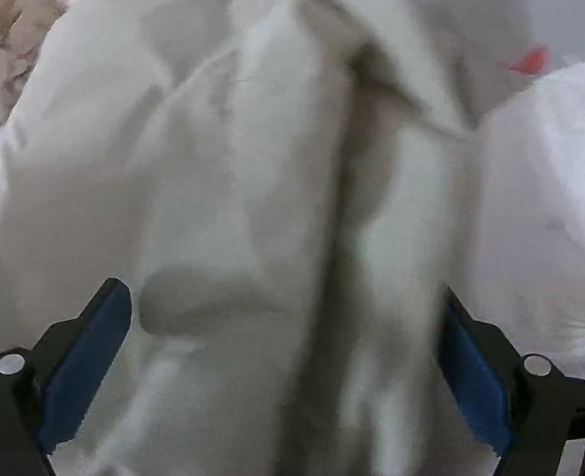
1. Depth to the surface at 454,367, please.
9.3 centimetres or so.
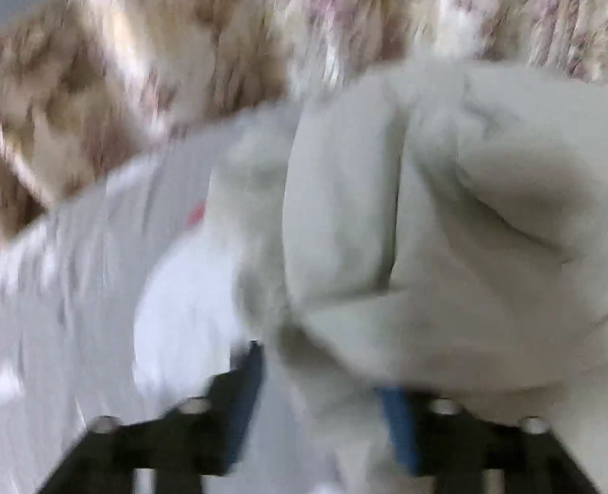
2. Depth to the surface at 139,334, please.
19.0 centimetres or so.
